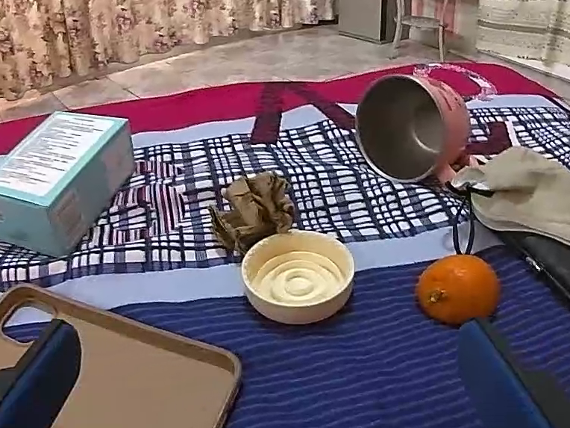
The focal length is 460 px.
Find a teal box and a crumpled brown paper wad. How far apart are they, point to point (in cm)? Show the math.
Teal box: pixel (57, 183), depth ≈ 26.5 cm
Crumpled brown paper wad: pixel (253, 209), depth ≈ 27.9 cm
Offset in the image plane ≈ 12.2 cm
Depth offset = 27.9 − 26.5 = 1.4 cm
Total distance = √(offset in the image plane² + depth offset²) = √(12.2² + 1.4²) = 12.3 cm
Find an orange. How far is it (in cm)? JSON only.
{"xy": [458, 287], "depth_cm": 21.8}
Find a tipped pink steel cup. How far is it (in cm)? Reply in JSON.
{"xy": [408, 131], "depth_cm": 32.3}
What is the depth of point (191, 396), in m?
0.193
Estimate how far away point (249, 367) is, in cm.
20.8
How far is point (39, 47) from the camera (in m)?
1.974
